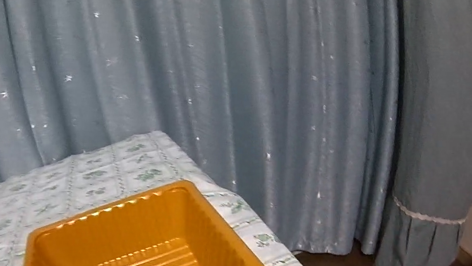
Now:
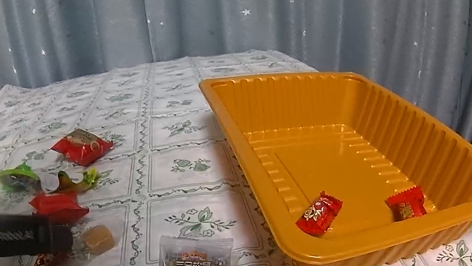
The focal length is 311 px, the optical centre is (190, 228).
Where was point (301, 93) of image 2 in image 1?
[124, 221]
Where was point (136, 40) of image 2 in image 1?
[24, 148]
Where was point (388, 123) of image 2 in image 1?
[206, 241]
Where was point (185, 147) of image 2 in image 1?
out of view
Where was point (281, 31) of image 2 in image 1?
[161, 108]
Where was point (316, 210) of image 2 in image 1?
out of view
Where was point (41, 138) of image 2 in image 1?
out of view
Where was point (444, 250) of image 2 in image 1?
out of view
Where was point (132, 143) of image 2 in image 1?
out of view
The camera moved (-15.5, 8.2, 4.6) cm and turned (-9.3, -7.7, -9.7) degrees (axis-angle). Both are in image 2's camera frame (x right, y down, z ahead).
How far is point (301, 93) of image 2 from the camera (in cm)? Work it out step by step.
In image 1: (124, 221)
Lens distortion: too large to triangulate
Depth ≈ 32.8 cm
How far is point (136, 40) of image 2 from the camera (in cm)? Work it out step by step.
In image 1: (24, 148)
Lens distortion: too large to triangulate
Depth ≈ 67.4 cm
